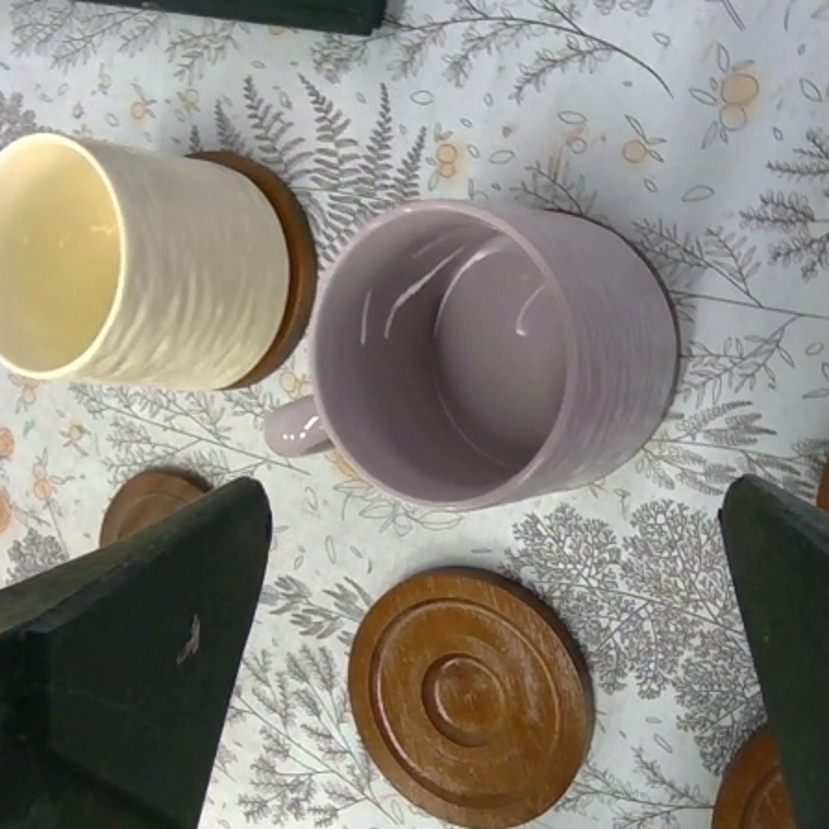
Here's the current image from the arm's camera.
### Would you need to subtract from the white mug @ (x=124, y=259)'s x-coordinate to reach the centre's x?
No

### Which vertical rule-of-thirds line is the white mug @ (x=124, y=259) nearer to: right or left?
Left

